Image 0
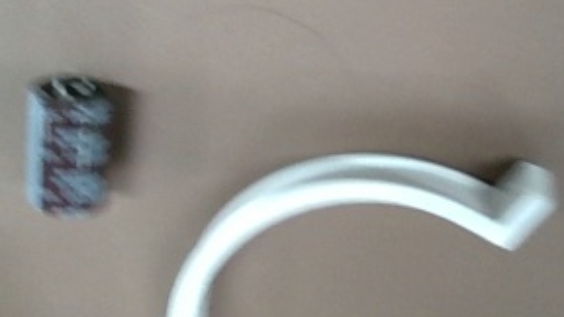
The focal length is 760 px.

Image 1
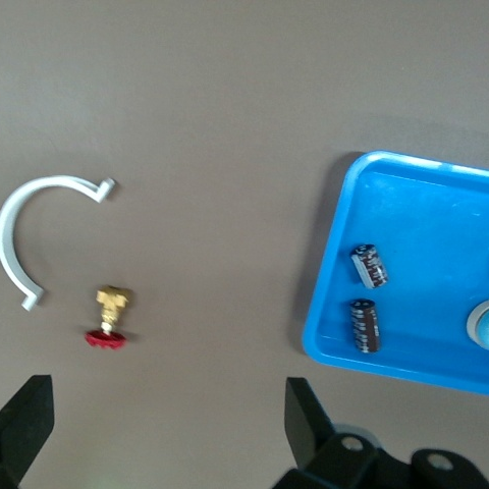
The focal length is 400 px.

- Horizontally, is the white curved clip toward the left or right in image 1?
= left
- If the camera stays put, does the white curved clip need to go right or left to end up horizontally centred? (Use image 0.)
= left
